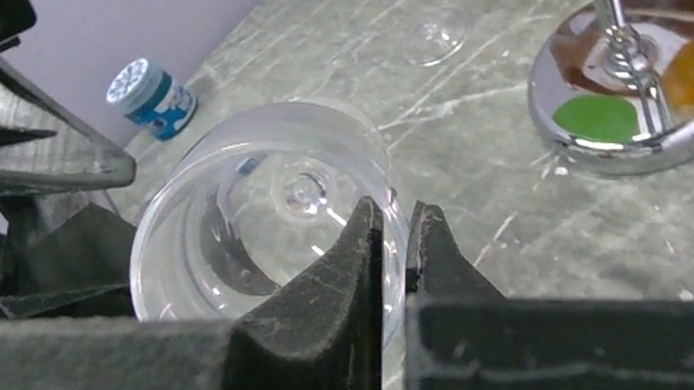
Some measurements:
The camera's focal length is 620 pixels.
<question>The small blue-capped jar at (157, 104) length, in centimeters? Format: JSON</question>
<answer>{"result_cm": 9}</answer>
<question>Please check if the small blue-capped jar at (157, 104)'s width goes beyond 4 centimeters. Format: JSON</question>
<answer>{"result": true}</answer>
